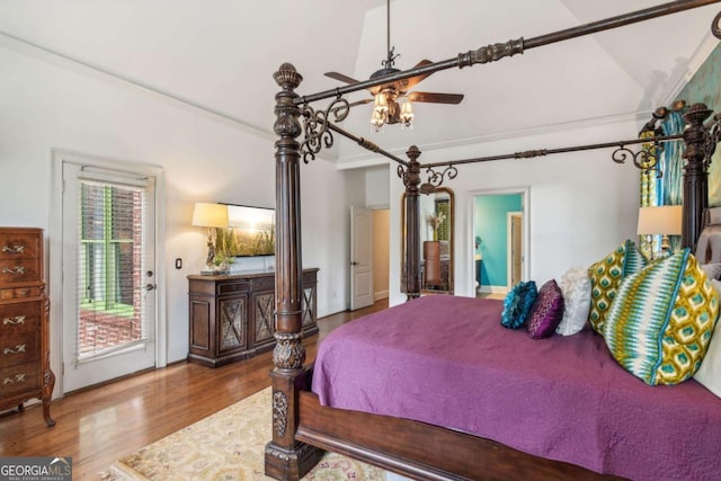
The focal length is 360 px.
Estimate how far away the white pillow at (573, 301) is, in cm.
190.2
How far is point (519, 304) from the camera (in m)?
2.133
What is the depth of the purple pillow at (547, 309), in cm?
189.0
